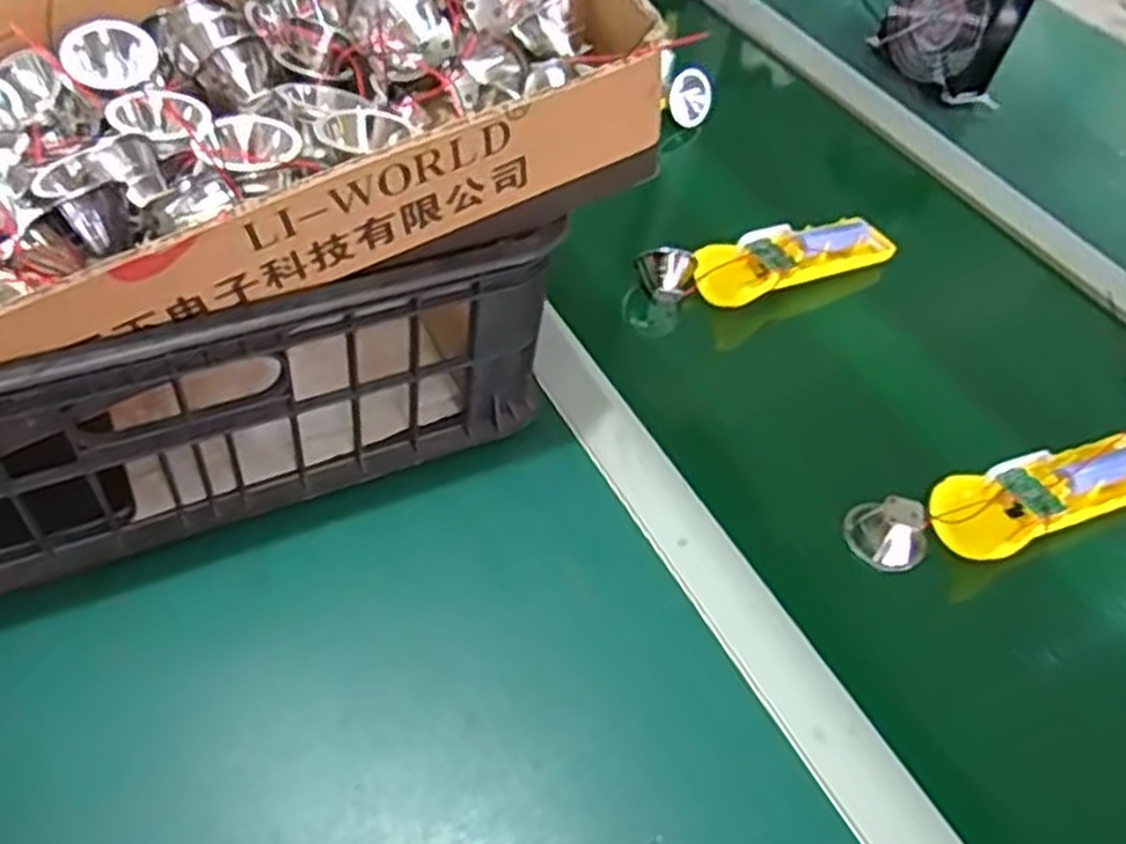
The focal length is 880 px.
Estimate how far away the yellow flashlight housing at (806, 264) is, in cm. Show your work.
Edge pixels: (692, 286), (880, 231)
Physical size: about 14.2 cm
Size in the image = sqrt((880 - 692)^2 + (286 - 231)^2) = 196 px
Distance = focal length * physical size / size in the image = 880 * 14.2 / 196 = 63.8 cm
